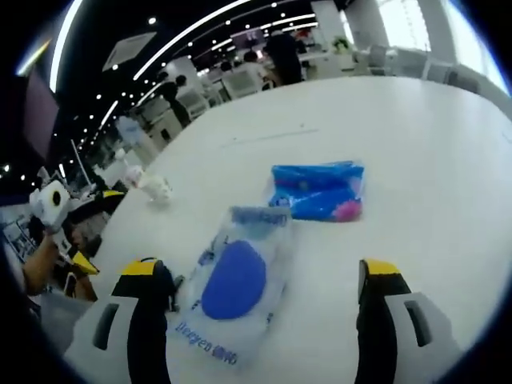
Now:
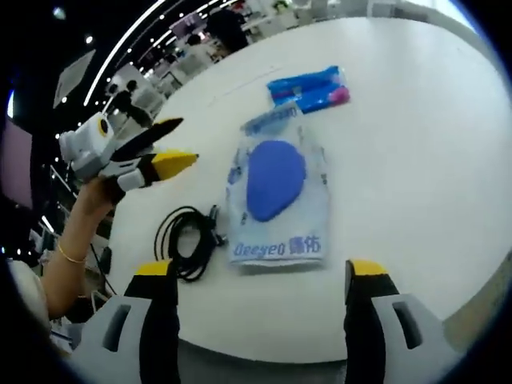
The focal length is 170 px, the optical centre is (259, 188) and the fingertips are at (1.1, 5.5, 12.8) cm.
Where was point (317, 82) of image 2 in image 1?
[331, 180]
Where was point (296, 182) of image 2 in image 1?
[246, 302]
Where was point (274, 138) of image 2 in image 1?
[252, 241]
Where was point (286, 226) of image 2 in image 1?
[221, 332]
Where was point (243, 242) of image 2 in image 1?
[187, 323]
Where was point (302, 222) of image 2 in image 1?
[233, 339]
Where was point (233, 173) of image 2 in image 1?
[205, 255]
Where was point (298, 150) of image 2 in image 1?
[266, 270]
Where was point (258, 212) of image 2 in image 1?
[206, 308]
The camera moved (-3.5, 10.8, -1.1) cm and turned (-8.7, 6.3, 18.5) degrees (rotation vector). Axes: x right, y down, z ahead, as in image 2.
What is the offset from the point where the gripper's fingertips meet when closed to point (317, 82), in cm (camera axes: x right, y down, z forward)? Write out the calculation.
Same point in image 1: (331, 180)
Lens distortion: too large to triangulate
Depth by eye ≈ 23.0 cm
Right of the camera ≈ 9.6 cm
Down from the camera ≈ -17.8 cm
Offset = (right, down, depth) - fingertips = (9.6, -17.8, 23.0) - (1.1, 5.5, 12.8) = (8.5, -23.3, 10.2) cm
Is that point where the fingertips would close? no
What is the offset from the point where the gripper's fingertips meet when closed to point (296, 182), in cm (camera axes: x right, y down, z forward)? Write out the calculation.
Same point in image 1: (246, 302)
Lens distortion: too large to triangulate
Depth by eye ≈ 17.9 cm
Right of the camera = (x - centre x) × depth / focal length = (296 - 259) × 17.9 / 170 = 3.9 cm
Down from the camera = (y - centre y) × depth / focal length = (182 - 188) × 17.9 / 170 = -0.6 cm
Offset = (right, down, depth) - fingertips = (3.9, -0.6, 17.9) - (1.1, 5.5, 12.8) = (2.8, -6.1, 5.1) cm
Is that point where the fingertips would close? no
